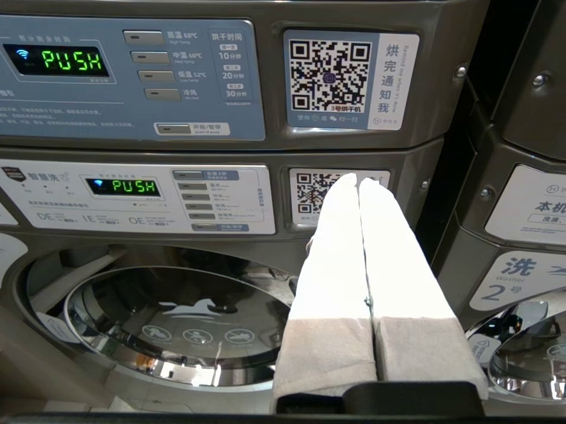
Q1. I'd like to know the width of the QR code sticker at <328, 62>.
A1. The width across the QR code sticker at <328, 62> works out to 6.1 cm.

Q2. Camera-to-QR label at <312, 181> range?
A2. Measured from the camera, the QR label at <312, 181> is 39.0 cm away.

Q3. Estimate the distance from the camera to the QR code sticker at <328, 62>.
A3. The scene depth at the QR code sticker at <328, 62> is 29.3 cm.

